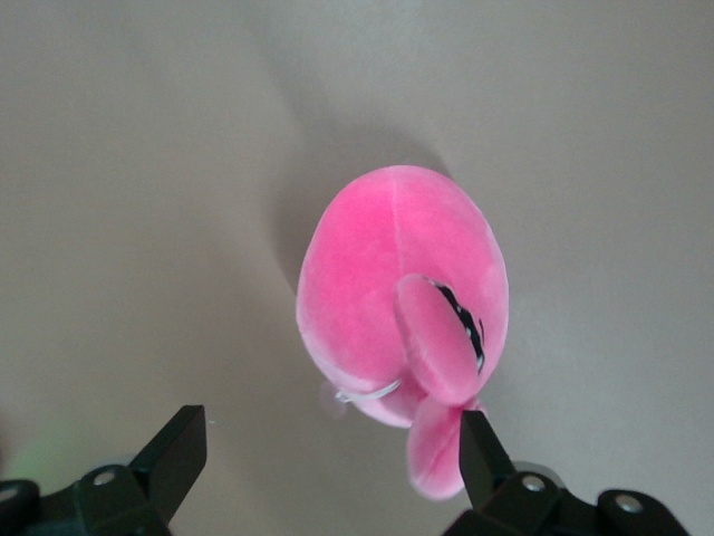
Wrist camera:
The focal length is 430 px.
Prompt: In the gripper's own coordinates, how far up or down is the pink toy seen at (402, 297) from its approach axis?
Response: Up 4.8cm.

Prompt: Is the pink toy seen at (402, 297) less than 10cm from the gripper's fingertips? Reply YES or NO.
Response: YES.

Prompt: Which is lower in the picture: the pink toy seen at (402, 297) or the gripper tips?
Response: The gripper tips.

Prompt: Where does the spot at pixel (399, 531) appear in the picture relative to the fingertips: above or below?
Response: Below.

